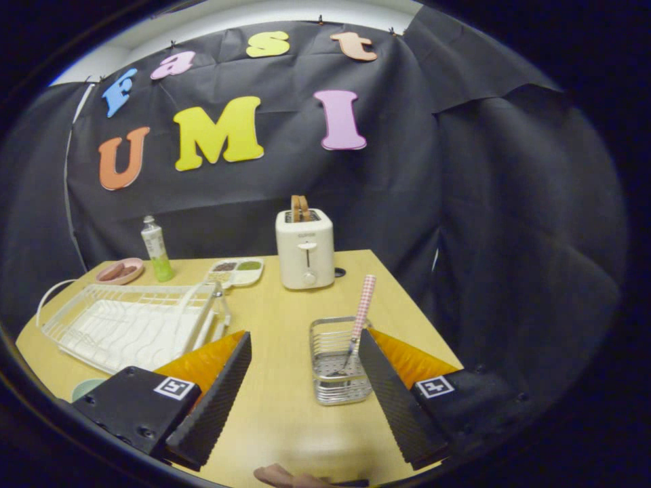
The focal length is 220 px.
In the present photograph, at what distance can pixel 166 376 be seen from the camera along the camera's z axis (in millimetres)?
59

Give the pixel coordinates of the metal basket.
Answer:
(335, 362)

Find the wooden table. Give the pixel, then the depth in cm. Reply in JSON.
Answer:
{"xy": [281, 407], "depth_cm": 19.6}

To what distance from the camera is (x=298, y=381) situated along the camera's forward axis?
0.25 m

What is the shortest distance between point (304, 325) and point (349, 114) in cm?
76.1

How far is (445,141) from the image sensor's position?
0.67 m

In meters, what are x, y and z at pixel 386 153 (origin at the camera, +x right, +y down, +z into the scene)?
(0.227, -0.378, 0.714)

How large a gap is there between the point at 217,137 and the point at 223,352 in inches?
30.59

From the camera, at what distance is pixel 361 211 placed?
777mm

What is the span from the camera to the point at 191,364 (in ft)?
0.26

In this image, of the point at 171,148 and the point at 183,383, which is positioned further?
the point at 171,148

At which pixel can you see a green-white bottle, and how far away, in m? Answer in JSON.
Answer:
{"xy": [155, 248], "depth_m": 0.482}

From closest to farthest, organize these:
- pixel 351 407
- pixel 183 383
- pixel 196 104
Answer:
pixel 183 383, pixel 351 407, pixel 196 104

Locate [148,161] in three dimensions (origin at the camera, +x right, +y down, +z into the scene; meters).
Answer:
(-0.674, -0.379, 0.571)

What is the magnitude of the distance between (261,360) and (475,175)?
2.672 feet

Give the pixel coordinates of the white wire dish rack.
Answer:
[127,325]

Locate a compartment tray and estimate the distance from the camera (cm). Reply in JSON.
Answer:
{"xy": [237, 270], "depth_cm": 57.7}

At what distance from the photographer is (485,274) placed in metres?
0.55

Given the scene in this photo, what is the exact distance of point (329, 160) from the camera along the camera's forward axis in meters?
0.70

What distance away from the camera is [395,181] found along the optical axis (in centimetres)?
75.2

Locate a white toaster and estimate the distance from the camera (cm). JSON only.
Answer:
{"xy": [305, 248], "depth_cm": 44.7}

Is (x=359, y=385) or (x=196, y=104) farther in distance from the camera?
(x=196, y=104)

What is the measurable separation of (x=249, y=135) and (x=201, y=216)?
1.219ft
